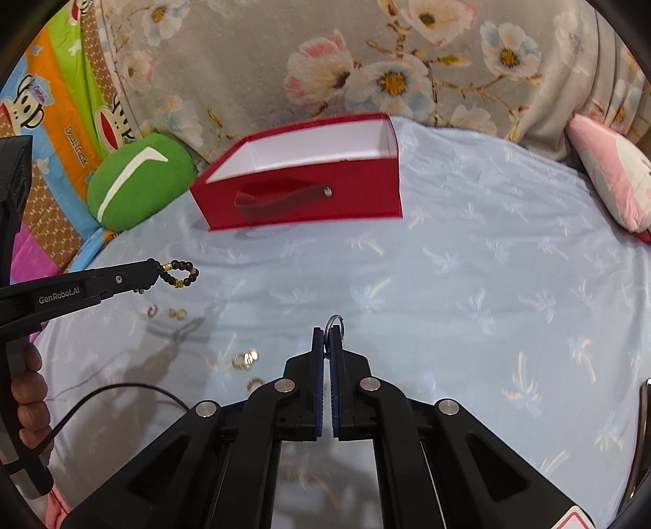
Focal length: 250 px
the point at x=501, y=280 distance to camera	224 millimetres
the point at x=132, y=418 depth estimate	168 millimetres
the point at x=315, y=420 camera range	67 millimetres
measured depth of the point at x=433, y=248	279 millimetres
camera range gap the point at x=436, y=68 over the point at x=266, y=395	317 millimetres
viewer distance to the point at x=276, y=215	367 millimetres
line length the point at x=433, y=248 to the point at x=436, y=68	464 millimetres
